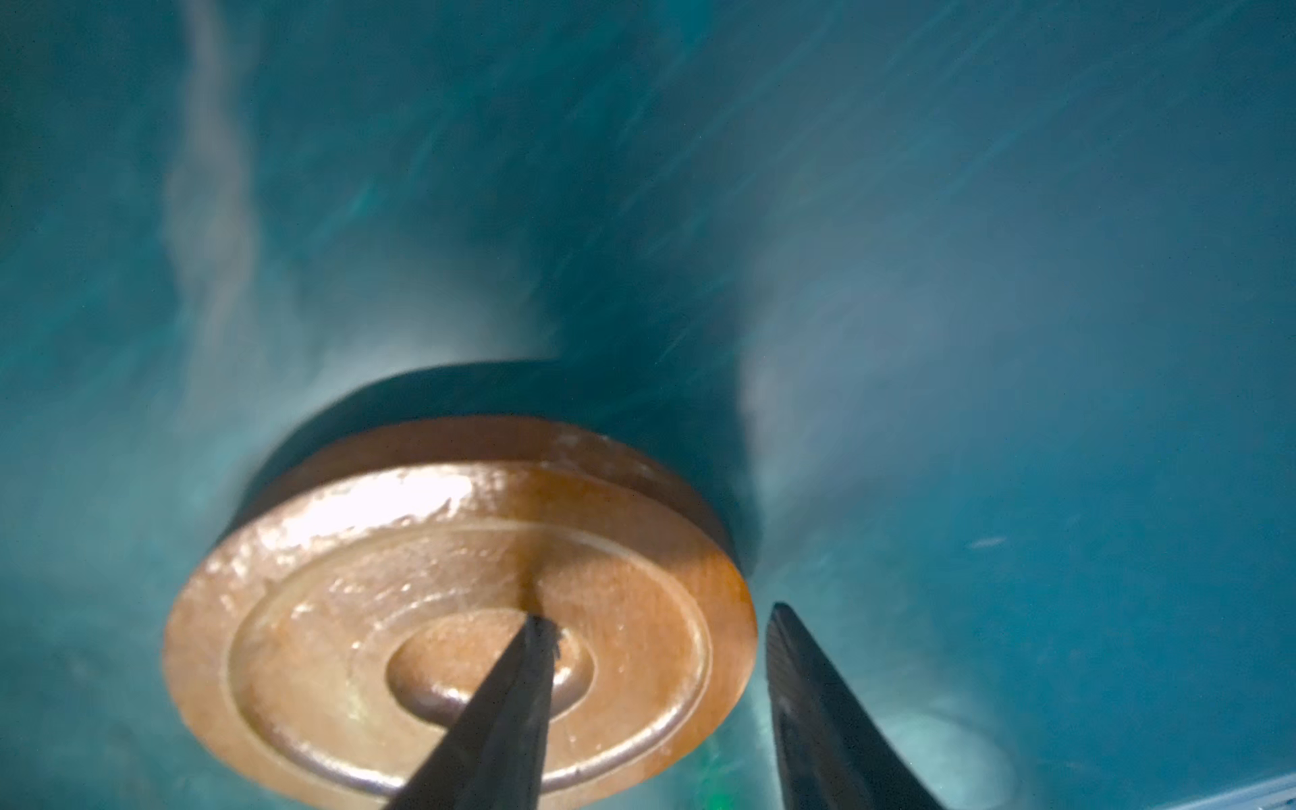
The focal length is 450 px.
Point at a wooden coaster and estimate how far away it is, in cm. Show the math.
Pixel: (348, 614)
Edges: (171, 615), (753, 611)
Size in pixels = sqrt((753 - 171)^2 + (615 - 611)^2) = 582 px
True size ≈ 10.0 cm
Distance from the camera = focal length * true size / size in pixels = 450 * 10.0 / 582 = 7.7 cm
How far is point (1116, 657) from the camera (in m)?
0.152
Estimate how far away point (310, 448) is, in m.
0.075
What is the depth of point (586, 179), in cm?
6.1
